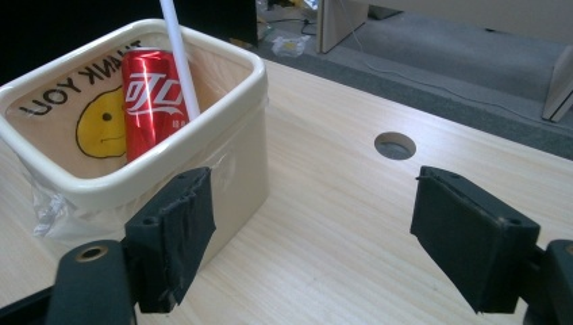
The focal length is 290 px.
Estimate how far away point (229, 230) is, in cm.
27.3
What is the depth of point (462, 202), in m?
0.08
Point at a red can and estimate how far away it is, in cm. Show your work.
Position in the image: (149, 98)
Endpoints: (125, 105), (183, 101)
Apparent size = sqrt((183 - 125)^2 + (105 - 101)^2) = 58 px
Actual size: about 4.8 cm
Depth = focal length * actual size / apparent size = 290 * 4.8 / 58 = 24.0 cm
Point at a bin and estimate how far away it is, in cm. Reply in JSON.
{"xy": [230, 145], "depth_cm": 20.7}
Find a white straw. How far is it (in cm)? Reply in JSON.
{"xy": [179, 57], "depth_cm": 24.2}
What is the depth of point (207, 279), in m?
0.26
